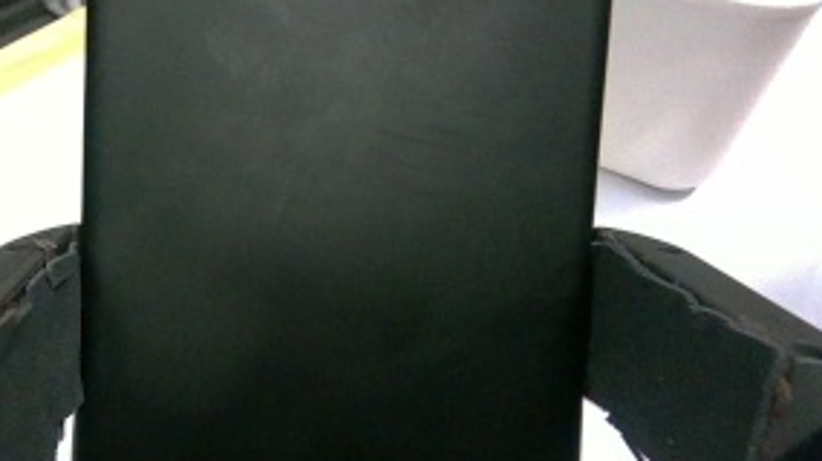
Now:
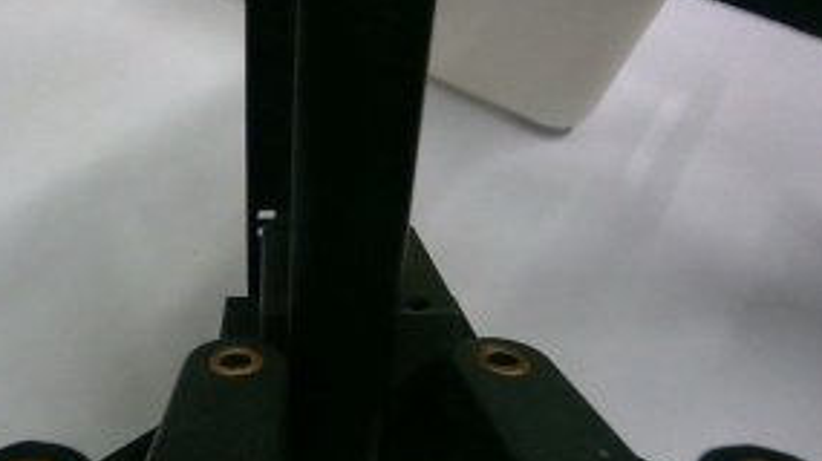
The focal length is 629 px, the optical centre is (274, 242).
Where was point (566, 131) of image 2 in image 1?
[689, 191]
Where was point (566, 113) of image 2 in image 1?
[689, 175]
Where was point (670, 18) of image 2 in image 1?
[819, 44]
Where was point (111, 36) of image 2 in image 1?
hidden
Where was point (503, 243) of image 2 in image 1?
hidden
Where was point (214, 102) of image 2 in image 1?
hidden
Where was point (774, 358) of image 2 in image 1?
out of view
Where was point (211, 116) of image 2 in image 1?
hidden
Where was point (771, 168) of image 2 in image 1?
out of view
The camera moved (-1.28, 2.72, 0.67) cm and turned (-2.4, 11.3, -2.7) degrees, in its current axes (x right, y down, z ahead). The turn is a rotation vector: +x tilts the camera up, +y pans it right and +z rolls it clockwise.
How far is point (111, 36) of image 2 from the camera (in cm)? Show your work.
In image 1: hidden, so can't triangulate
Estimated depth ≈ 32.8 cm
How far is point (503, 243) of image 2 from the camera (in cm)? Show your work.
In image 1: hidden, so can't triangulate
Estimated depth ≈ 25.5 cm
